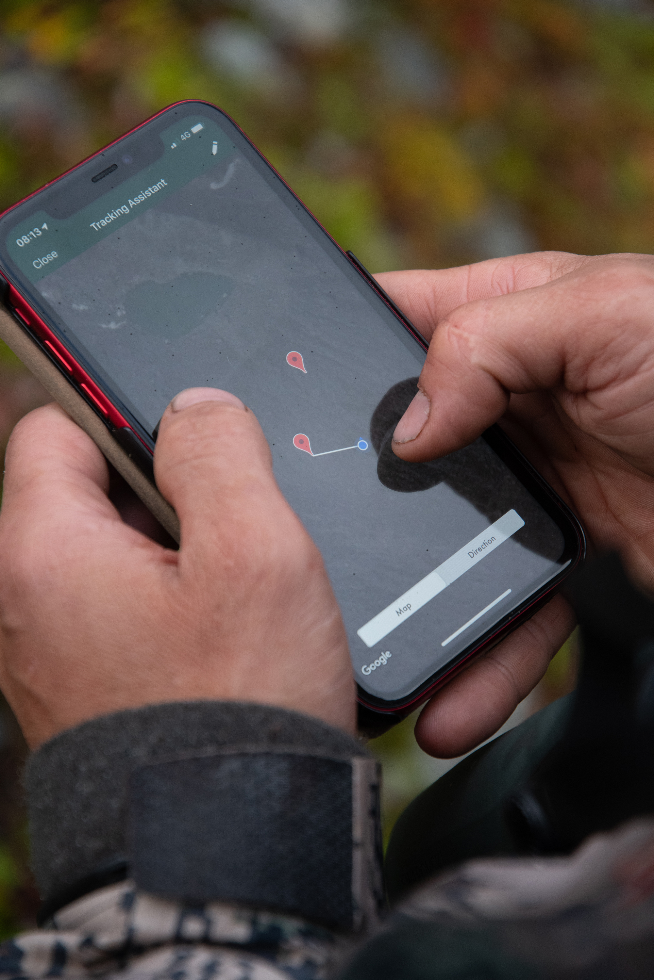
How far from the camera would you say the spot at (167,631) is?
about 18.3 centimetres

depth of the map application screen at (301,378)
about 23.7 centimetres

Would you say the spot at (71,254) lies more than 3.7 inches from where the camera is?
yes

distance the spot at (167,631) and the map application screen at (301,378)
about 7.8 centimetres

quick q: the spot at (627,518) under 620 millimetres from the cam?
yes

